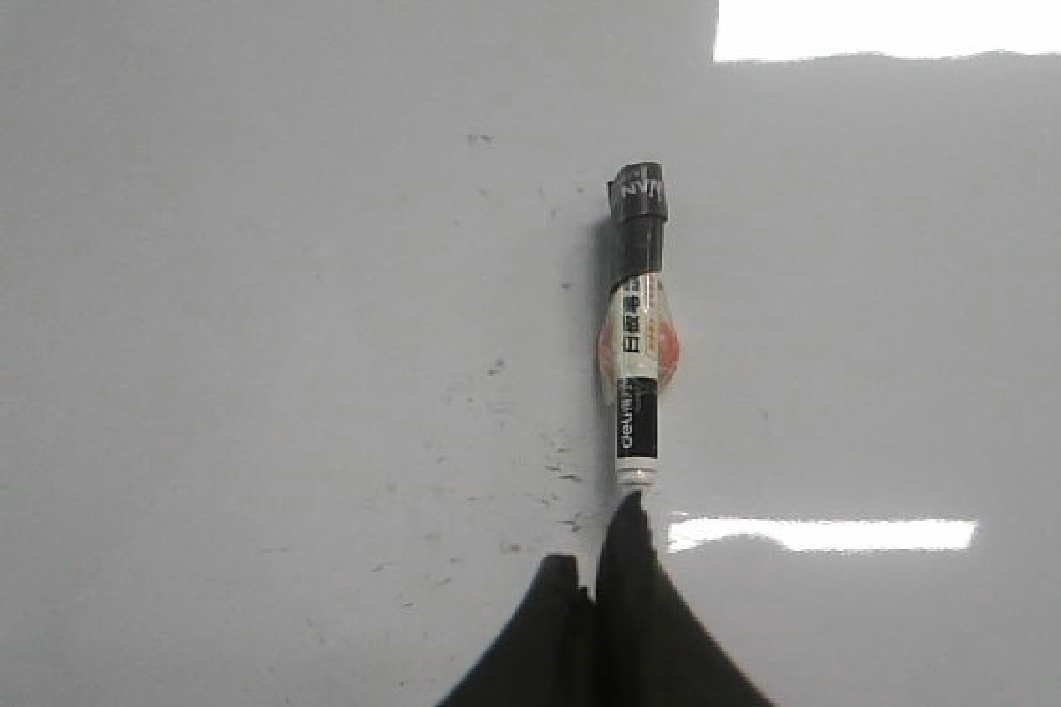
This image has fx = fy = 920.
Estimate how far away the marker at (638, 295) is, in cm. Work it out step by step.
Real size ≈ 11.5 cm
Edge pixels: (638, 164), (638, 486)
Size in the image = 486 - 164 = 322 px
Distance from the camera = focal length * real size / size in the image = 920 * 11.5 / 322 = 32.9 cm
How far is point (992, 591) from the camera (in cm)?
32.7
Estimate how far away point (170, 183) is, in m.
0.356
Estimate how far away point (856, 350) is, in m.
0.344
